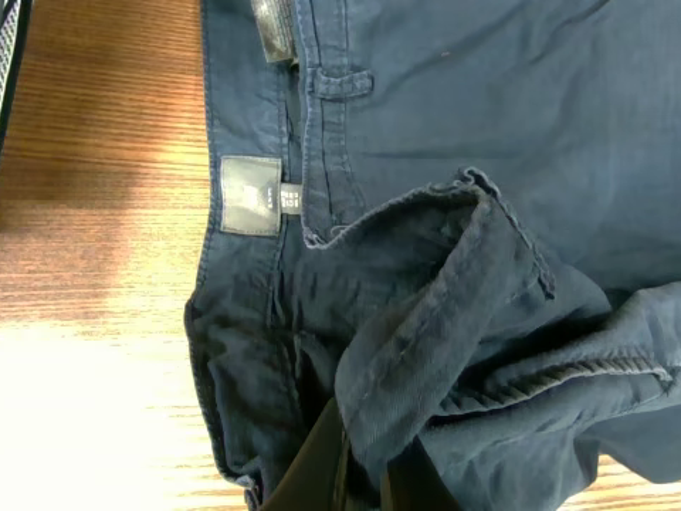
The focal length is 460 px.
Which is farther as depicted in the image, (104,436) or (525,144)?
(525,144)

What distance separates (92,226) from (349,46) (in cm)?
17.7

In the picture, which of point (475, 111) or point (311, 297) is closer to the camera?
point (311, 297)

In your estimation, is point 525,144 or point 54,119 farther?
point 525,144

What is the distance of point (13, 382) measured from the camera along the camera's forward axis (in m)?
0.232

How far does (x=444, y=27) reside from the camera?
0.954ft

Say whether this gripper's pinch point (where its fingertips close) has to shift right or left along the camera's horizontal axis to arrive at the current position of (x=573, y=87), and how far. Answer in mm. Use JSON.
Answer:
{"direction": "right", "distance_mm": 161}

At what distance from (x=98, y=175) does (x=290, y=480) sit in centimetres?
21.6

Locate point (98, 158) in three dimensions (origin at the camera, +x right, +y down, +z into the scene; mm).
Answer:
(-118, -48, 232)

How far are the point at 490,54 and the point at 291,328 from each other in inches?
8.72

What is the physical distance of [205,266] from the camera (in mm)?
245

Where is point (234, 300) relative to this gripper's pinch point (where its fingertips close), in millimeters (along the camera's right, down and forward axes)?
(-61, -10, 156)

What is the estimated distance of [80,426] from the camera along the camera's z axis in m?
0.240

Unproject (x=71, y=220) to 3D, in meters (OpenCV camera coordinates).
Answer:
(-0.131, -0.017, 0.232)

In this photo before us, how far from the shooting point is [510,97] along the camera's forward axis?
1.003ft

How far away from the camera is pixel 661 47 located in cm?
33.0

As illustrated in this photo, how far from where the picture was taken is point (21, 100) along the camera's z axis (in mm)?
225

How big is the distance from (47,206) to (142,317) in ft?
0.228

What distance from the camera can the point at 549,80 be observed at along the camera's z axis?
0.313 meters

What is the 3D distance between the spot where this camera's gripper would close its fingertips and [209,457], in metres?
0.190

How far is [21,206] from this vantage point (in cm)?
22.8

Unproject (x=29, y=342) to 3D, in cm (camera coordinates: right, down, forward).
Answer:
(-15.2, 4.3, 23.2)

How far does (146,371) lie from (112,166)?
105mm

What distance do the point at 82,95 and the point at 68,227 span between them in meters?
0.064

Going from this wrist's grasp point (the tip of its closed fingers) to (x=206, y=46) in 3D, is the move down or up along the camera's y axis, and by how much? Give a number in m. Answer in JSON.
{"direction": "up", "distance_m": 0.140}
